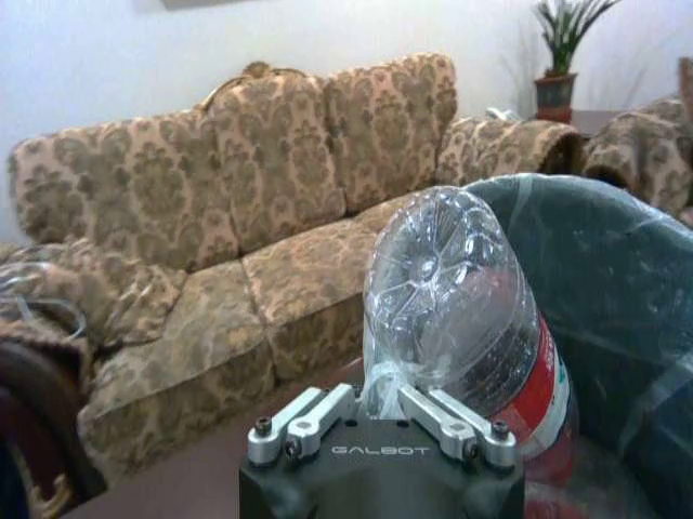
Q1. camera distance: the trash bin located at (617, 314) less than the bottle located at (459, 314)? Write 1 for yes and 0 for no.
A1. 0

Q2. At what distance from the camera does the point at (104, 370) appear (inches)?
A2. 40.7 in

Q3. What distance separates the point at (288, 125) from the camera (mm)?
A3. 1625 mm

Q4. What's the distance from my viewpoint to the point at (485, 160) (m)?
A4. 1.622 m

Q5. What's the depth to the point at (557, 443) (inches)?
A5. 8.1 in

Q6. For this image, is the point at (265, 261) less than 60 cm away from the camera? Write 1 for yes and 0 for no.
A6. 0

